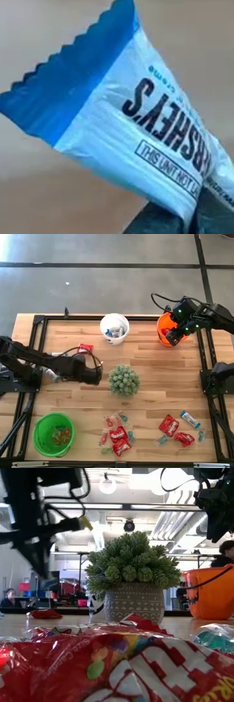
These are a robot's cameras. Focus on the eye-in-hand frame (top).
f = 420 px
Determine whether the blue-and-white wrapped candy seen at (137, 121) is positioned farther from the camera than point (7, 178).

No.

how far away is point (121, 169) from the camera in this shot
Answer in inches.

3.2 in.

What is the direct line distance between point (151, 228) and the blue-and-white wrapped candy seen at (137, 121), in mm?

21 mm.

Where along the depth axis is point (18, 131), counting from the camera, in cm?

18.3 cm.

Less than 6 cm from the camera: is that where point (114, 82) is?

No.

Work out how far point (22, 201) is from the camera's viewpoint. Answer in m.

0.182 m.

